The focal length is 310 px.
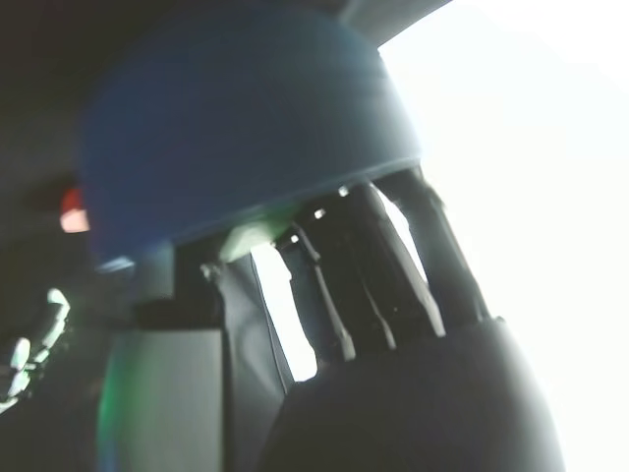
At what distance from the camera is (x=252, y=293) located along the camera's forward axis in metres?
0.630
